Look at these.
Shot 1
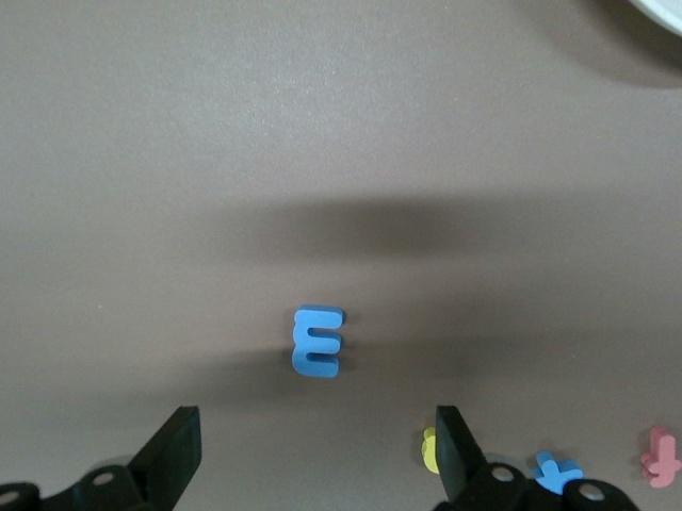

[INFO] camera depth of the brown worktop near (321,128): 7.5 inches
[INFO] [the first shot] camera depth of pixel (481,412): 8.8 inches
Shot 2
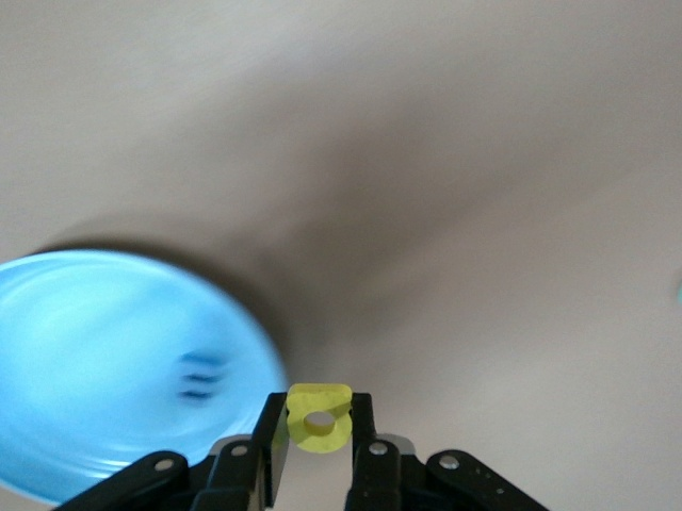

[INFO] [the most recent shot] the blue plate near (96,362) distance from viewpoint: 9.9 inches
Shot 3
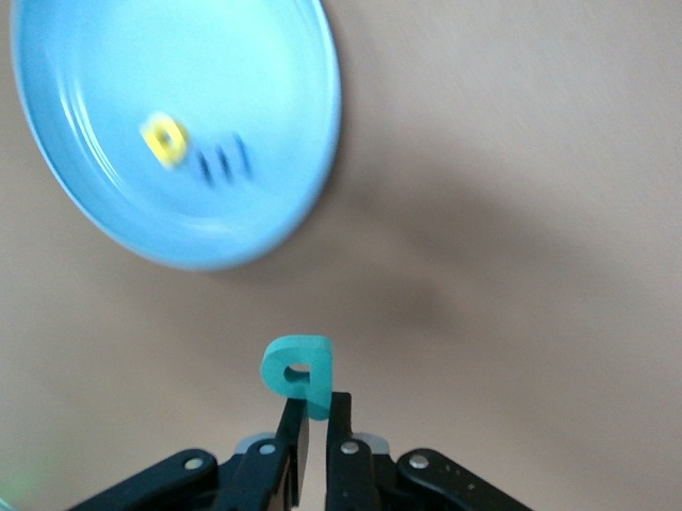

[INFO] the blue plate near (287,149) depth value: 9.1 inches
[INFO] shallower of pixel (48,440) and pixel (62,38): pixel (62,38)
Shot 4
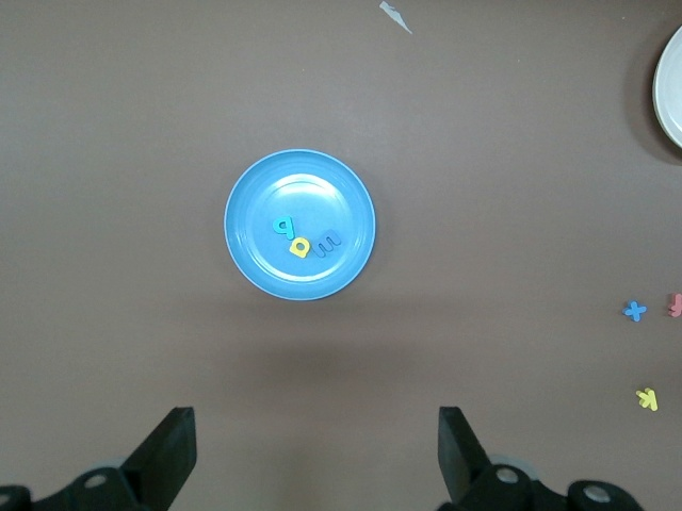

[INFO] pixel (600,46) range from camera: 21.1 inches
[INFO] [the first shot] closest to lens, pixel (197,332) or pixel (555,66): pixel (555,66)
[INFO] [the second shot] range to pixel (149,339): 9.8 inches
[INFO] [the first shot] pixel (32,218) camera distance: 7.9 inches
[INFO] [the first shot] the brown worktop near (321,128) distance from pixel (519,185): 3.8 inches
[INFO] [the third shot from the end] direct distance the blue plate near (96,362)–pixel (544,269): 11.3 inches
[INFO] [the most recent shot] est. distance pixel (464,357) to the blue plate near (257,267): 12.5 inches
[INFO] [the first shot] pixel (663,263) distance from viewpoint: 8.0 inches
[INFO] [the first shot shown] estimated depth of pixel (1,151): 7.7 inches
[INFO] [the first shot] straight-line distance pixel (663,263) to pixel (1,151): 12.8 inches
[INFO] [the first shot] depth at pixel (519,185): 7.7 inches
